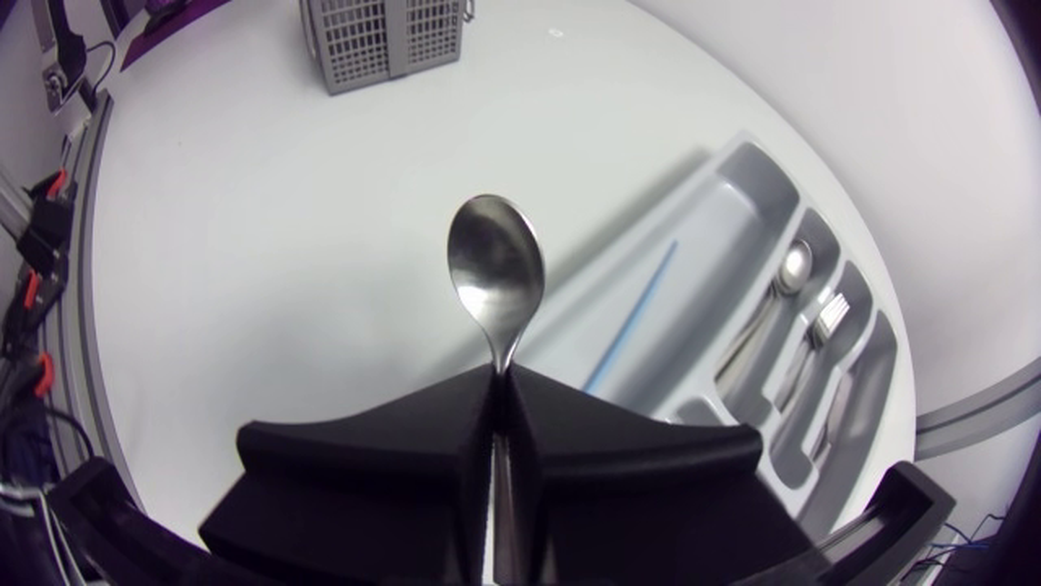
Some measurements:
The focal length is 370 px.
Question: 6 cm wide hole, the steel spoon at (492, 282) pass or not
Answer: Yes.

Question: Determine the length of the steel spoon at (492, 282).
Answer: 3.8 cm.

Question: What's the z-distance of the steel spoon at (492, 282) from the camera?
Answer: 10.3 cm.

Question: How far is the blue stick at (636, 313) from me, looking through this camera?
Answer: 24.1 cm.

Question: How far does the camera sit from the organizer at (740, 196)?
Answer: 31.1 cm.

